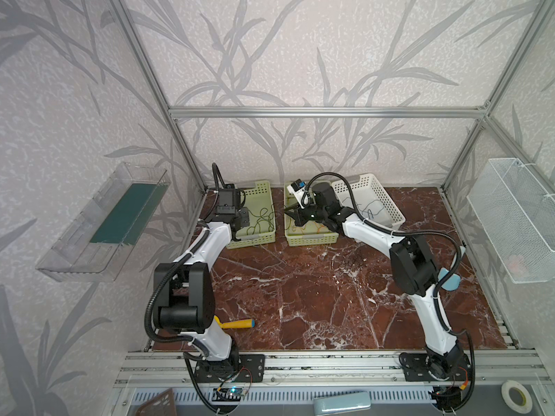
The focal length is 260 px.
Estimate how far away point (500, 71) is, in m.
0.877
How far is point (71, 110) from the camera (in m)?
0.603
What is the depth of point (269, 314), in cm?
85.8
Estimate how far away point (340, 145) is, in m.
1.109
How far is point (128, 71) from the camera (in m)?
0.789
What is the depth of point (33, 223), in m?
0.522
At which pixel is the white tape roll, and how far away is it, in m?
(508, 384), 0.718 m
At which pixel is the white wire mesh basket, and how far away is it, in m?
(533, 236), 0.641 m
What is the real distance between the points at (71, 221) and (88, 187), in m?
0.096
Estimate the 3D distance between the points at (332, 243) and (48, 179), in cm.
82.9
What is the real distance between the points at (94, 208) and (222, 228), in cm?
35.1
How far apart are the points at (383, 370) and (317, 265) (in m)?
0.388
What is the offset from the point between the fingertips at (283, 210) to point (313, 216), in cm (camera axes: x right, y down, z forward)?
10.6, 1.7, -9.4
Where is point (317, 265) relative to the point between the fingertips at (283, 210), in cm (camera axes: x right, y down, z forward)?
12.4, 20.9, 4.5
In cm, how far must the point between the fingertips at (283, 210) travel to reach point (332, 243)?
24.7
